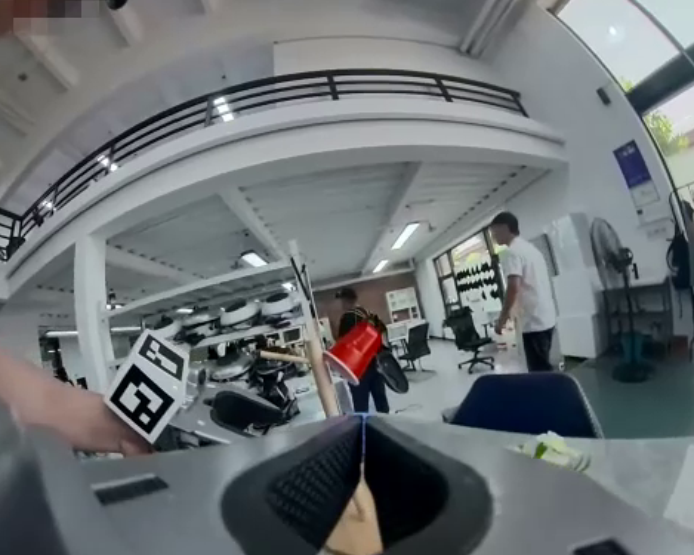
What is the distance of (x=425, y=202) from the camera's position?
3.444 metres

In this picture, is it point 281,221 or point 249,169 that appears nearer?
point 249,169

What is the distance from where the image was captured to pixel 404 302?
17.212 ft

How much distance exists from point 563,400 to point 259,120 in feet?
7.684

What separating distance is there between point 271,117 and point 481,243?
4451mm

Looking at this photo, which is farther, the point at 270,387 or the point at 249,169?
the point at 249,169

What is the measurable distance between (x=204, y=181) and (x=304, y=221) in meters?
1.785

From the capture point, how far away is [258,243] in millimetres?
3598

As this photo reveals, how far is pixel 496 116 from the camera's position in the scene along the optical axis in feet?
5.899

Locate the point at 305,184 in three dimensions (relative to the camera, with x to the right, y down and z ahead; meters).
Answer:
(-0.480, -1.068, 2.491)

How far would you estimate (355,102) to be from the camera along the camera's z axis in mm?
1673

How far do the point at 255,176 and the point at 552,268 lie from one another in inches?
135.11

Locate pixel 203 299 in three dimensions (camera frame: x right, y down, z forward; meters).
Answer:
(-1.504, 0.198, 2.140)

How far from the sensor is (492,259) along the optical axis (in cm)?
407.9

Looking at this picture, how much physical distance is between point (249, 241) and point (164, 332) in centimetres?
218.7

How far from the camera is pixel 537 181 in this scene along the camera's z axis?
2.455 m

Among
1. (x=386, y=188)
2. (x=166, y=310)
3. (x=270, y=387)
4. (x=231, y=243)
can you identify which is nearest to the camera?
(x=270, y=387)

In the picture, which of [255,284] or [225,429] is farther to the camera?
[255,284]

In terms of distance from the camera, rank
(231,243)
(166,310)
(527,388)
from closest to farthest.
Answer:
(527,388)
(166,310)
(231,243)

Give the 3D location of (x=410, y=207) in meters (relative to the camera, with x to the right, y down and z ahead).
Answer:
(1.032, -1.170, 3.549)

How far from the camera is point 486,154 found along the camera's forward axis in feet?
6.232

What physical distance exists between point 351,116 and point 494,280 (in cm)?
411.5

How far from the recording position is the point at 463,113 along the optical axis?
5.748 feet
